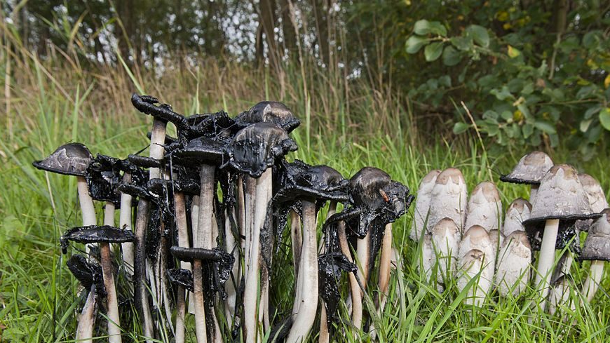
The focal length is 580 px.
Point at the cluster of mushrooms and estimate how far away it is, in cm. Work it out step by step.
Pixel: (224, 243)
Opposite edges: (62, 243), (392, 249)
Apparent size = sqrt((392 - 62)^2 + (249 - 243)^2) = 330 px
True size ≈ 30.1 cm
Distance from the camera = focal length * true size / apparent size = 580 * 30.1 / 330 = 52.9 cm
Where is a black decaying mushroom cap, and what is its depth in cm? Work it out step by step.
Pixel: (258, 149)
Opposite edges: (223, 165), (288, 137)
Apparent size = sqrt((288 - 223)^2 + (165 - 137)^2) = 71 px
True size ≈ 5.5 cm
Distance from the camera = focal length * true size / apparent size = 580 * 5.5 / 71 = 44.9 cm
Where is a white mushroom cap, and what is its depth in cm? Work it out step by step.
Pixel: (445, 246)
Opposite edges: (441, 284), (446, 217)
Apparent size = sqrt((446 - 441)^2 + (284 - 217)^2) = 67 px
True size ≈ 7.7 cm
Distance from the camera = focal length * true size / apparent size = 580 * 7.7 / 67 = 66.7 cm
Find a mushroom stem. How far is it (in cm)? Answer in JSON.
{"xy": [198, 285], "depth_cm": 49.0}
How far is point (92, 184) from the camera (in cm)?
55.6
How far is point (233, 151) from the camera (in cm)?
45.0
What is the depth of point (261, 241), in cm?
49.5
